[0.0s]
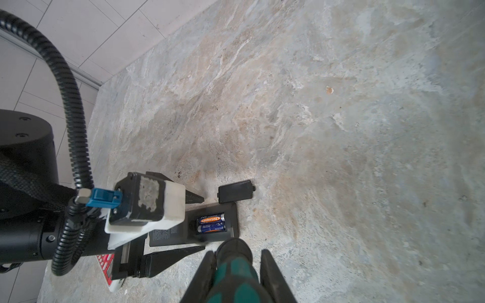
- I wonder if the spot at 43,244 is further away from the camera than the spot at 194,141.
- Nope.
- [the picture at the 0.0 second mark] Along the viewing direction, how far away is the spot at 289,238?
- The camera sees the spot at 289,238 at a depth of 19.3cm.
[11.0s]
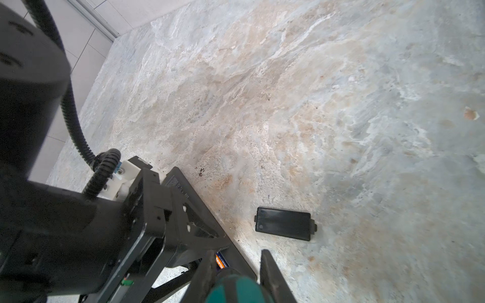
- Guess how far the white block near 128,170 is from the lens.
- Along the camera's viewing axis, the white block near 128,170 is 17.5cm out.
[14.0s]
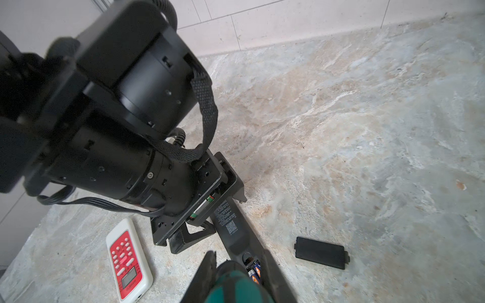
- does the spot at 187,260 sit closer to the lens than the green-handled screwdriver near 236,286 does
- Nope.
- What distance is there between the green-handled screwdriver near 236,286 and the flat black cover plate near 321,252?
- The direct distance between the green-handled screwdriver near 236,286 and the flat black cover plate near 321,252 works out to 18.8cm.
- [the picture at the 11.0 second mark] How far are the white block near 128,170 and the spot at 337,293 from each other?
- The Euclidean distance from the white block near 128,170 to the spot at 337,293 measures 21.8cm.
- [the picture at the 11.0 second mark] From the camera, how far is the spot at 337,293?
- Measured from the camera, the spot at 337,293 is 13.9cm away.
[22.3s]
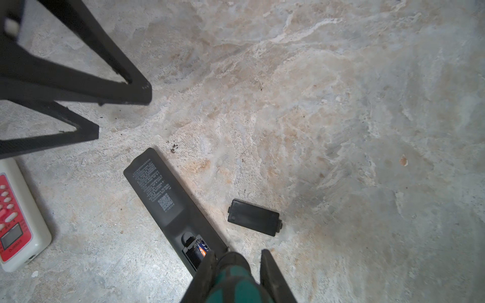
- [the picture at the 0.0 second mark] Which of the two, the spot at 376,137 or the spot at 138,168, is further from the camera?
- Comparing the spot at 138,168 and the spot at 376,137, the more distant object is the spot at 138,168.
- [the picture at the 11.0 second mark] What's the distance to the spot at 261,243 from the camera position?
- From where the picture was taken, the spot at 261,243 is about 17.6cm away.
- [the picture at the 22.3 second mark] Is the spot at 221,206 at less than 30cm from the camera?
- Yep.
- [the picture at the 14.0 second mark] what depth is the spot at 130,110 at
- Relative to the camera, the spot at 130,110 sits at a depth of 10.7cm.
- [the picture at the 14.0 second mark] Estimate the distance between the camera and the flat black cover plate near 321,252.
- The distance from the camera to the flat black cover plate near 321,252 is 20.8cm.
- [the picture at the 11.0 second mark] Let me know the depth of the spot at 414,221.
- Relative to the camera, the spot at 414,221 sits at a depth of 13.2cm.
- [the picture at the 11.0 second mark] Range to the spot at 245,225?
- The distance between the camera and the spot at 245,225 comes out to 18.9cm.
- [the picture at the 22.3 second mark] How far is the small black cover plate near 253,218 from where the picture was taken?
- The estimated depth of the small black cover plate near 253,218 from the camera is 18.9cm.
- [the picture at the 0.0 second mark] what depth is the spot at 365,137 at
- The camera sees the spot at 365,137 at a depth of 17.9cm.
